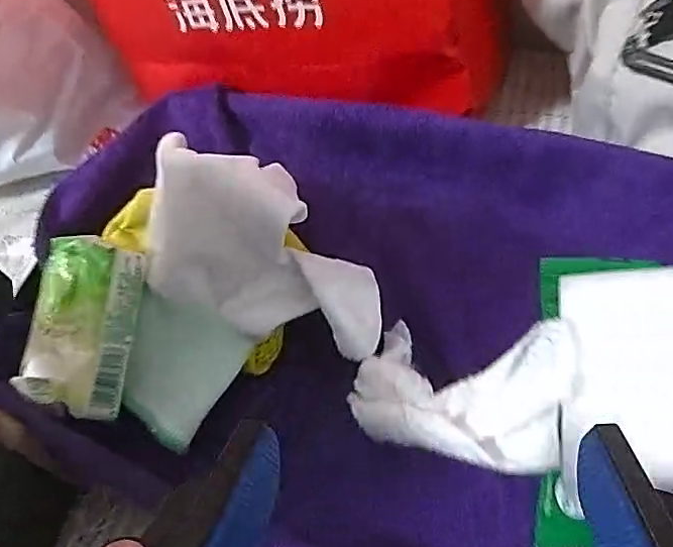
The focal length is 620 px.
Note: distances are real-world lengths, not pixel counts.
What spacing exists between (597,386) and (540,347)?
2.6cm

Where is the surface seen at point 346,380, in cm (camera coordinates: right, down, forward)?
(0.4, 4.4, 25.3)

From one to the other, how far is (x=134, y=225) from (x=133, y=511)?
5.40 inches

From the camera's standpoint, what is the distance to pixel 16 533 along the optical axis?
0.219 meters

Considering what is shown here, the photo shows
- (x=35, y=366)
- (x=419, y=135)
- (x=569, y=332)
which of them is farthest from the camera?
(x=419, y=135)

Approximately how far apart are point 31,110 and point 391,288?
0.267 meters

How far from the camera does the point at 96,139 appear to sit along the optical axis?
402 millimetres

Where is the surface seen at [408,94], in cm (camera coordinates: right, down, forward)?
(3.5, -9.1, 30.6)

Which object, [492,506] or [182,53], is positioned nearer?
[492,506]

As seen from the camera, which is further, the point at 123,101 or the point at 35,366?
the point at 123,101

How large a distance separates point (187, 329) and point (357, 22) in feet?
0.528

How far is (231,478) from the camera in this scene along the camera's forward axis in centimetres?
9.4

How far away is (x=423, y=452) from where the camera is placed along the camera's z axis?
0.228 metres

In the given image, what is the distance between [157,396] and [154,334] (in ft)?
0.087

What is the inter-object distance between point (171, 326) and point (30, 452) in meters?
0.082

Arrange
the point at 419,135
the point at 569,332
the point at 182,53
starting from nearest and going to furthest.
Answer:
the point at 569,332
the point at 419,135
the point at 182,53

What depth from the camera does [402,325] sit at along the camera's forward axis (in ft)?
0.814

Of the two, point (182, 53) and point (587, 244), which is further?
point (182, 53)

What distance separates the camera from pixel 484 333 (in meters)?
0.252

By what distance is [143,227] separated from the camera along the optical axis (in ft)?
0.987

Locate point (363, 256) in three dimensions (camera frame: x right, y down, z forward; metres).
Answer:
(0.013, -0.008, 0.289)

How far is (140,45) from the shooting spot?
0.352 meters

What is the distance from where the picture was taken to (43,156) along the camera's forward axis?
0.380 meters
